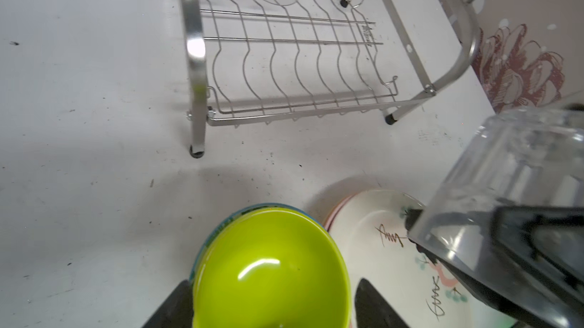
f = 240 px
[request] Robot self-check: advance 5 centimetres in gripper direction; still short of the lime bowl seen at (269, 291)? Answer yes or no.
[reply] Yes.
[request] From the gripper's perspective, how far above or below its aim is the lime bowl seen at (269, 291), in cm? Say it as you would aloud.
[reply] Down: ten centimetres.
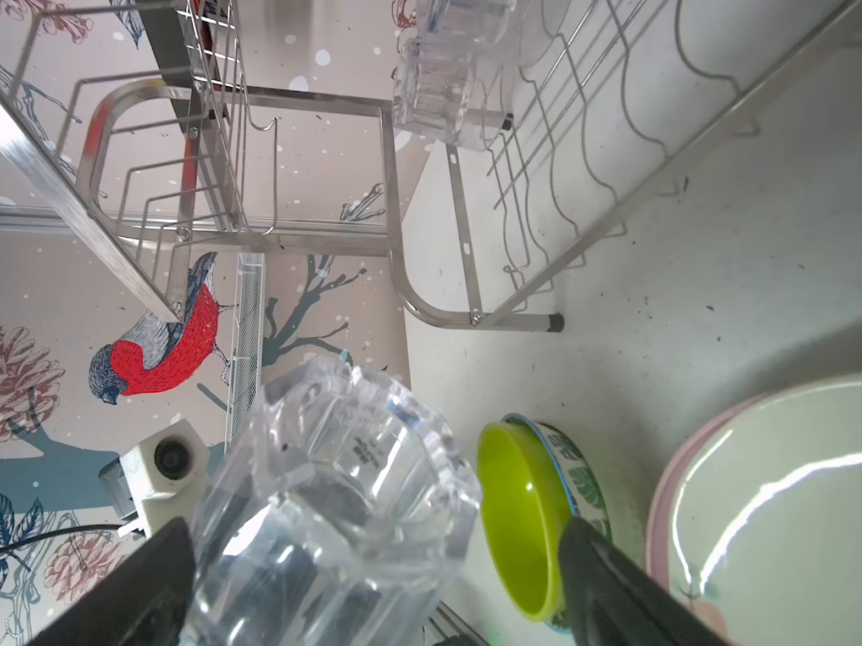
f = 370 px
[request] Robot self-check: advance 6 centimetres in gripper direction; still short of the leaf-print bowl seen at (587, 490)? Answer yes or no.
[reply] Yes.
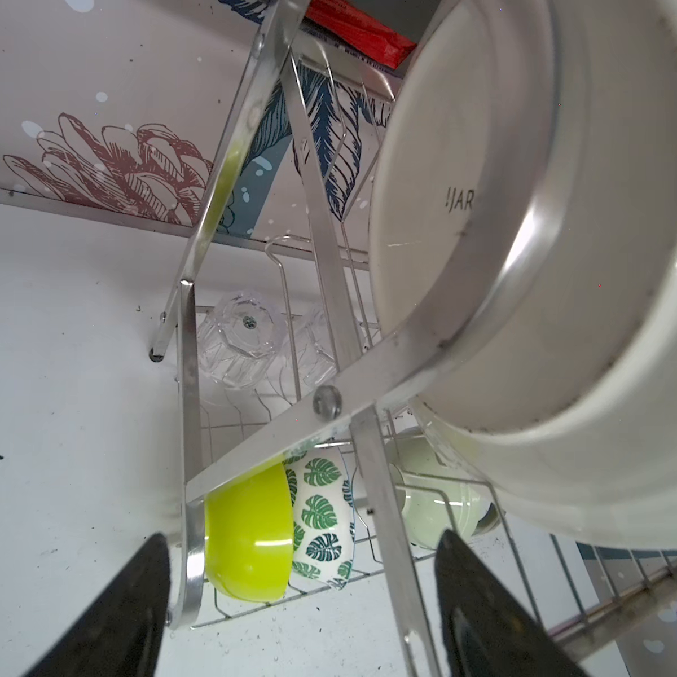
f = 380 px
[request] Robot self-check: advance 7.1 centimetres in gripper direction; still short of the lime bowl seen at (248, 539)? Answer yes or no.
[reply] Yes.
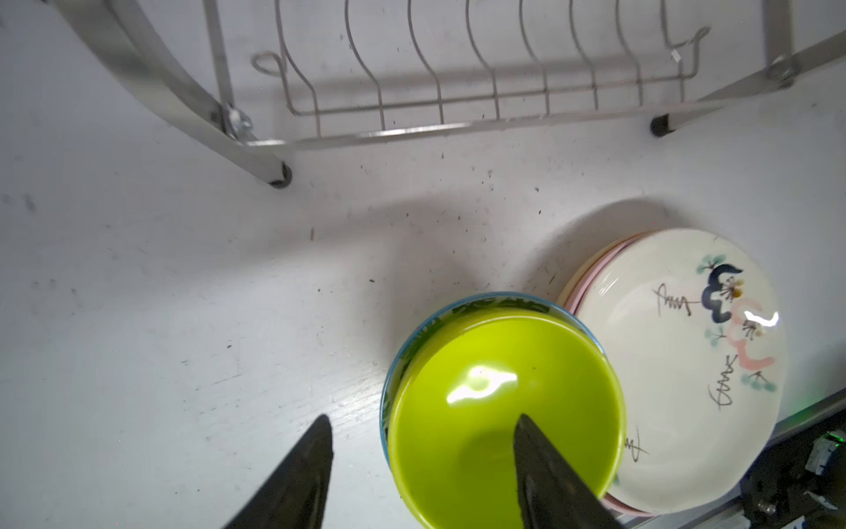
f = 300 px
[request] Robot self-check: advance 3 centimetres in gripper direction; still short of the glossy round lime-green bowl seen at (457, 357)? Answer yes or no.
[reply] Yes.
